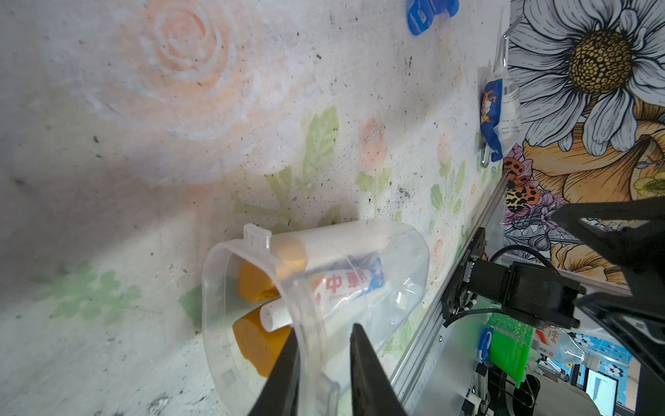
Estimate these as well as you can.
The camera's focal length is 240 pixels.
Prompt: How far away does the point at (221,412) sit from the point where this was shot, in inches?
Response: 6.0

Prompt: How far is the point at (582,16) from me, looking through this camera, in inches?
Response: 16.7

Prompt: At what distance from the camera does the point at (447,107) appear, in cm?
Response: 31.2

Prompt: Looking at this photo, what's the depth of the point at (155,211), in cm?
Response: 11.1

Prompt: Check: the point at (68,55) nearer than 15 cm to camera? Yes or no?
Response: yes

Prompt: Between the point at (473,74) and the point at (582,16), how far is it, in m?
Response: 0.277

